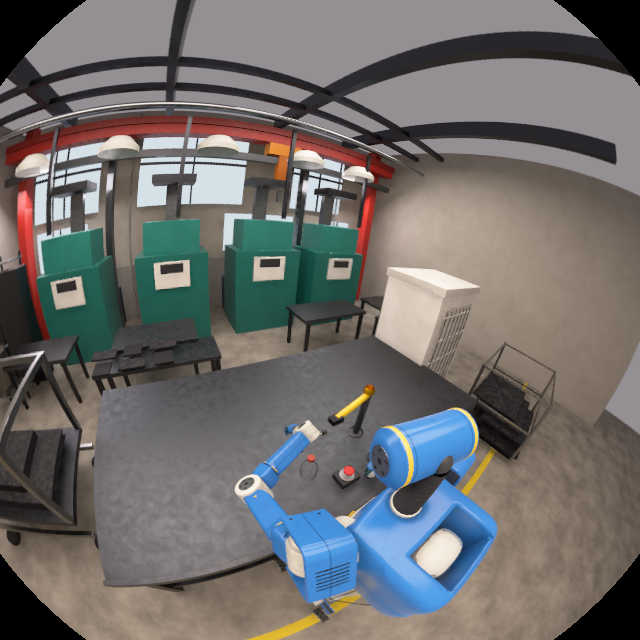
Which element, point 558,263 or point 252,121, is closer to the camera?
point 558,263

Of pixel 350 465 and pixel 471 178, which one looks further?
pixel 471 178

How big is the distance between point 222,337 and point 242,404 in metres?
2.653

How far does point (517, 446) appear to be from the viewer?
192.5 cm

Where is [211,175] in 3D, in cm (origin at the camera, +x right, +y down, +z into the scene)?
(-215.1, -286.4, 379.5)

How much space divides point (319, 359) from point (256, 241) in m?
2.471

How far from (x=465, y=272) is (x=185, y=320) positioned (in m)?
5.312

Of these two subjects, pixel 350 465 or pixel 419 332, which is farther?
pixel 419 332

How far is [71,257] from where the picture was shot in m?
1.914

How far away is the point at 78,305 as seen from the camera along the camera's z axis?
2116 millimetres

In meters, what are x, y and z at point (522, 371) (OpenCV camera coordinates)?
(4.103, 1.043, 3.536)

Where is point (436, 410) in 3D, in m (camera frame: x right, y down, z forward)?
(0.913, 0.709, 1.627)

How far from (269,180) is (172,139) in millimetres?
2312

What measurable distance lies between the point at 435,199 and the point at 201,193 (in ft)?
16.868

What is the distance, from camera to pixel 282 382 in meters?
1.776

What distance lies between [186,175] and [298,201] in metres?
2.468

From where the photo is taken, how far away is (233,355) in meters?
3.441

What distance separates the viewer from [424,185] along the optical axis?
4823mm

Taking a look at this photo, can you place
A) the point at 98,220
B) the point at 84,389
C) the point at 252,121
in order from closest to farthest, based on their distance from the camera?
the point at 84,389 → the point at 98,220 → the point at 252,121

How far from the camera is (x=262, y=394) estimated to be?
161.9 centimetres

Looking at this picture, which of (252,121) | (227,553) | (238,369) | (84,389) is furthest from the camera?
(252,121)

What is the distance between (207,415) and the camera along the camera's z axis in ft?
4.387

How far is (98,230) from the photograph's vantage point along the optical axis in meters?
2.304
